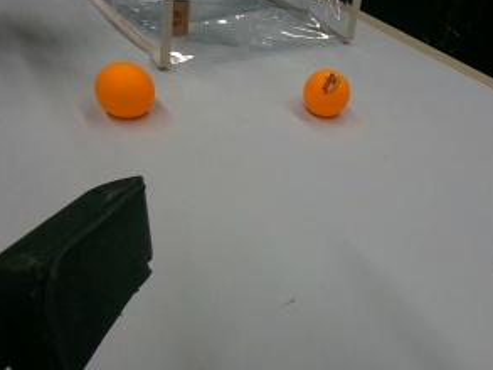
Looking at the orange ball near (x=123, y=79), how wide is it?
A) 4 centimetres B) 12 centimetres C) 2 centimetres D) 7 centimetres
A
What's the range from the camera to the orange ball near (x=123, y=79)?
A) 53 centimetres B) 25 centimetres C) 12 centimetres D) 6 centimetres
B
